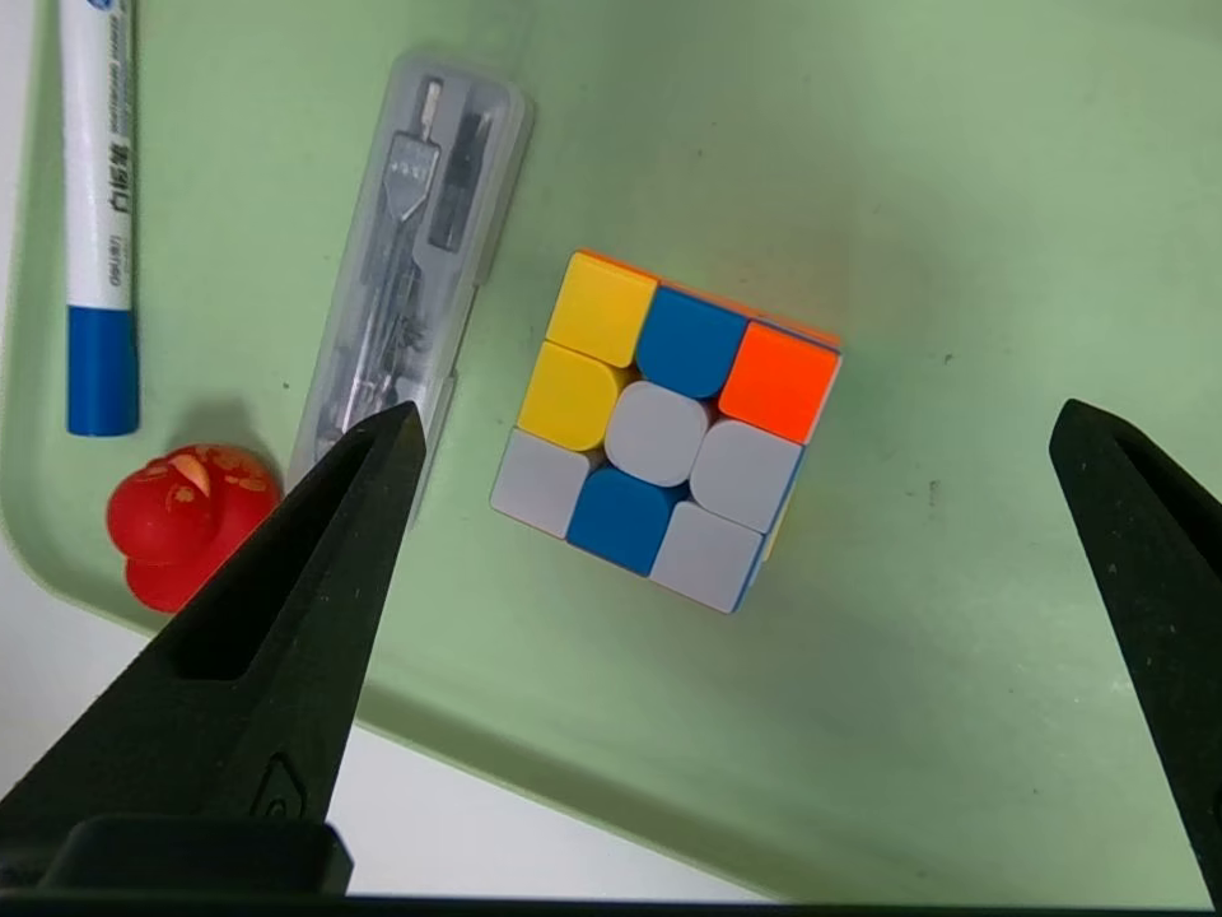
1. To keep a tool well away from the puzzle cube near (682,380), on which side of the blue cap near (99,326) should it wait, right or left in the image?
Left
2. Would a camera move just long enough to touch the puzzle cube near (682,380) be too short to touch the blue cap near (99,326)?
Yes
